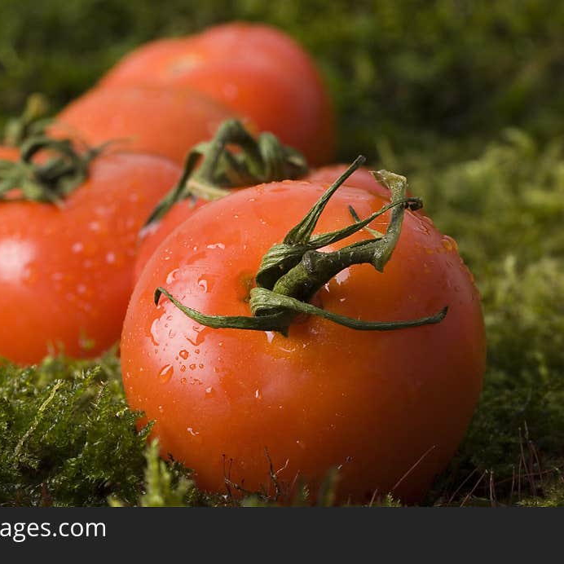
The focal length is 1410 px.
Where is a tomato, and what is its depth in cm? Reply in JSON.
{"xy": [309, 367], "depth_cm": 26.6}
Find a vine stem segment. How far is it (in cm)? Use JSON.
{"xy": [232, 166], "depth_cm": 33.1}
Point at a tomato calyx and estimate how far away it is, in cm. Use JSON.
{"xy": [316, 266], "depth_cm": 26.0}
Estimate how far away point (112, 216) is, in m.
0.346
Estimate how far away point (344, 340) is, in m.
0.266
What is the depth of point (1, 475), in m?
0.283
